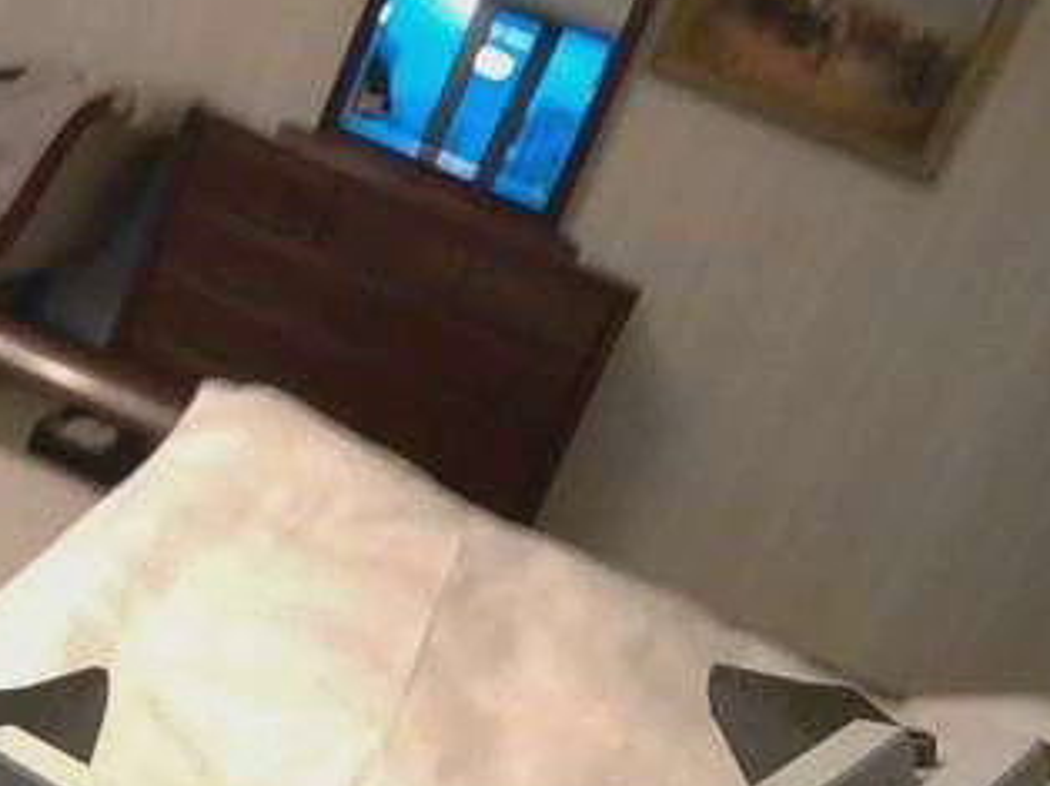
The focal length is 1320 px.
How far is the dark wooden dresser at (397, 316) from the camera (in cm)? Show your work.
Actual size ≈ 111.8 cm
Edge pixels: (157, 217), (587, 395)
Apparent size = √((587 - 157)² + (395 - 217)²) = 465 px
Distance = focal length × actual size / apparent size = 1320 × 111.8 / 465 = 317.4 cm
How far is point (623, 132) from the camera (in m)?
3.513
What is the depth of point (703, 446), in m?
3.621
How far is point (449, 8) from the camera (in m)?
3.483
